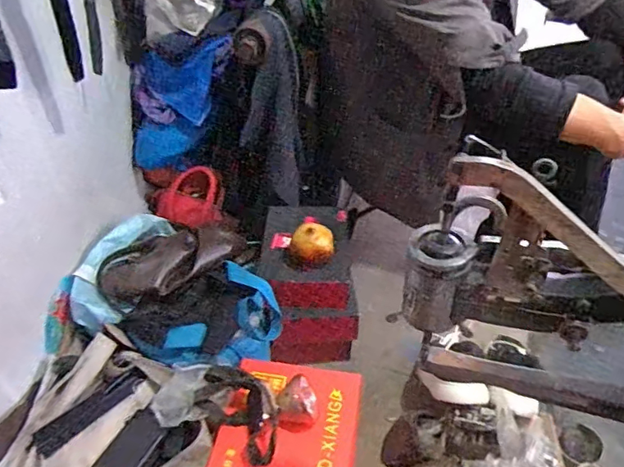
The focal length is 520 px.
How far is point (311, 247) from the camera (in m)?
0.897
